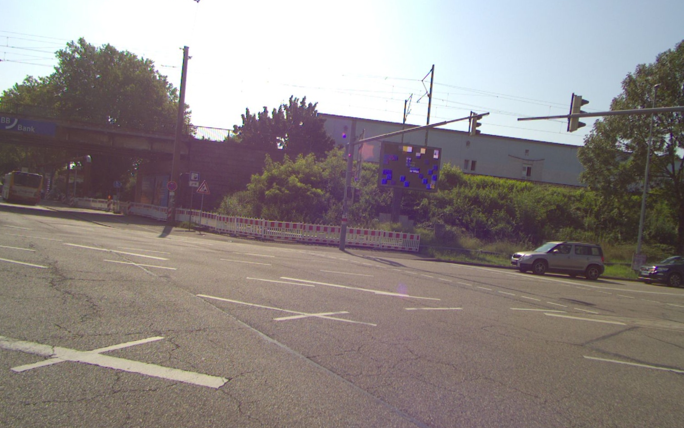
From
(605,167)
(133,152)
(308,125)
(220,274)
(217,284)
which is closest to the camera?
(217,284)

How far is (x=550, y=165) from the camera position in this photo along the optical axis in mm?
64086

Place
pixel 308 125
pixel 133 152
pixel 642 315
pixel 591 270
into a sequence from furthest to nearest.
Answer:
1. pixel 308 125
2. pixel 133 152
3. pixel 591 270
4. pixel 642 315

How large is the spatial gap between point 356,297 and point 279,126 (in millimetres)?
47306

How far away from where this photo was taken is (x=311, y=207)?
28.6 metres

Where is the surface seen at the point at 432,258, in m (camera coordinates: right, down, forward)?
(4.55, 2.17, 22.20)

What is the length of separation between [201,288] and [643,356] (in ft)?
23.9

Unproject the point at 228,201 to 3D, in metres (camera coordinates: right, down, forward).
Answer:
(-7.36, -0.75, 29.61)

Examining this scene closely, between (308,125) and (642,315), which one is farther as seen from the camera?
(308,125)

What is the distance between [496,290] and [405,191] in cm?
1908

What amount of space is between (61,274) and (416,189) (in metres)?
23.2

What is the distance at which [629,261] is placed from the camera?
27.0 m

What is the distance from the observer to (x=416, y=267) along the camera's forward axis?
17518 millimetres

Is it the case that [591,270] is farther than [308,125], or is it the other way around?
[308,125]

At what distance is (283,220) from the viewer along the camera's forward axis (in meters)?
27.4

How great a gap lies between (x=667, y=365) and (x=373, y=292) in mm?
5528

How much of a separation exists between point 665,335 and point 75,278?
425 inches

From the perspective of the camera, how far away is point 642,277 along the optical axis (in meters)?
21.0

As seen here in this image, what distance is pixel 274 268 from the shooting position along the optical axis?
40.2ft

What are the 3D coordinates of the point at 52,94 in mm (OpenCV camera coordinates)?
(-42017, -16709, 68229)

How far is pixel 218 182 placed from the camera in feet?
117

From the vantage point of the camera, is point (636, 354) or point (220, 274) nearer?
point (636, 354)

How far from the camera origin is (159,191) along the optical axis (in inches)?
1498
